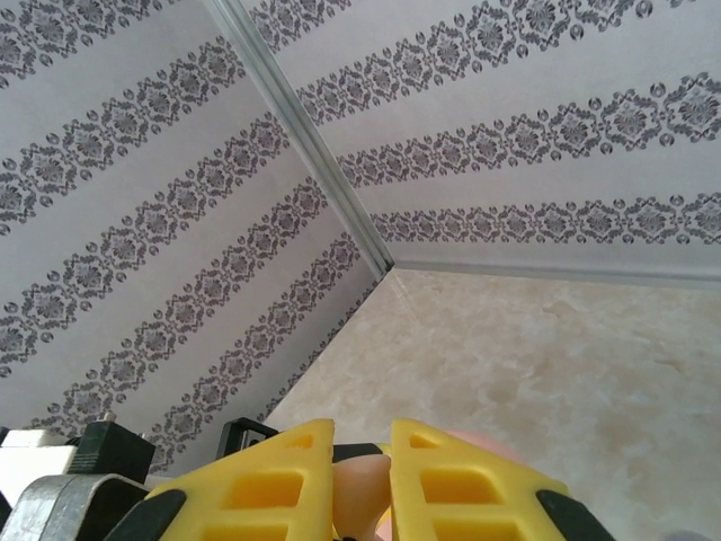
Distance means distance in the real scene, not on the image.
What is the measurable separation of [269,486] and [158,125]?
705 mm

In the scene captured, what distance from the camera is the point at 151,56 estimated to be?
0.65 m

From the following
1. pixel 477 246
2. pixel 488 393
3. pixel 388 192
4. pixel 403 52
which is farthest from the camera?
pixel 388 192

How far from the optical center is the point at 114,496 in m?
0.11

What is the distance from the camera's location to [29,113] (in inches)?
22.05

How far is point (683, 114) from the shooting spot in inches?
17.16

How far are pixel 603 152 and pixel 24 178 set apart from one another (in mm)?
715

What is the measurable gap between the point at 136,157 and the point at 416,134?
0.41 metres

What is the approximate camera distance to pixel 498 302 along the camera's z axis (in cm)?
66.4

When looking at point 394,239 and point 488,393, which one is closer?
point 488,393

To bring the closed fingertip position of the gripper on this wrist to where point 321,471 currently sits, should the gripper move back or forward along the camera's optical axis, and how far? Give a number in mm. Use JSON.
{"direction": "back", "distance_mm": 23}

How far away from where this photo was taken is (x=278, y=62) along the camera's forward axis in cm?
74.8

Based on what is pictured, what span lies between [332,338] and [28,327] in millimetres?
501

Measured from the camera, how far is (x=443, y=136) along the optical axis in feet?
2.11

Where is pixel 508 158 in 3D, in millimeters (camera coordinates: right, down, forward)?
(200, -158, 597)

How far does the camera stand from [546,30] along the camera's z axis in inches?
18.13

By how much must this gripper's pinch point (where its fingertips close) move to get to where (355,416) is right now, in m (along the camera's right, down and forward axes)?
(-0.008, 0.167, 0.541)

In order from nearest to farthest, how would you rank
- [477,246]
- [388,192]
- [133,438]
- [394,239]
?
1. [133,438]
2. [477,246]
3. [388,192]
4. [394,239]

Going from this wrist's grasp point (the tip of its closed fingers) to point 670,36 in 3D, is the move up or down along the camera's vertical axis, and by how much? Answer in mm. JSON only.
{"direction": "up", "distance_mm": 253}

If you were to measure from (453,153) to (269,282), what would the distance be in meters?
0.39

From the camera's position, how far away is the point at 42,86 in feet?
1.86

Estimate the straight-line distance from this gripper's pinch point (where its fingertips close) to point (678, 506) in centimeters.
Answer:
41.2

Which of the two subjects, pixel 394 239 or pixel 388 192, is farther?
pixel 394 239

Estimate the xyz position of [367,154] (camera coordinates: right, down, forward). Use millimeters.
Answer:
(12, -209, 770)

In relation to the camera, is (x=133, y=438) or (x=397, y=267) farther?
(x=397, y=267)

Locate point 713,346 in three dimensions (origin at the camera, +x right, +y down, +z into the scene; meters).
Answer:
(0.364, 0.073, 0.451)

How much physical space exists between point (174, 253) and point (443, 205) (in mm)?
439
